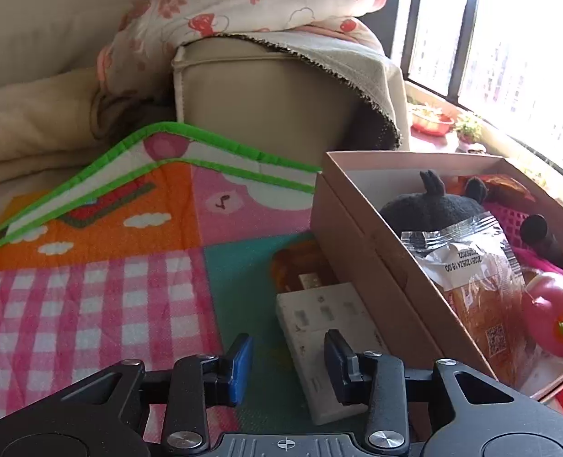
The photo places the colourful play mat near (101, 285) at a depth of 0.21 m.
The straight-line distance between the colourful play mat near (101, 285) and the spot at (30, 366) is 0.08 m.
Between the spot at (494, 53) and the beige sofa near (266, 93), the greater distance from the camera belongs to the spot at (494, 53).
The z-distance from the camera to the spot at (100, 102) is 0.44 m.
For the spot at (448, 49) versus the spot at (47, 379), closer to the camera is the spot at (47, 379).
The camera's distance to the spot at (334, 424) comes out to 0.14 m.
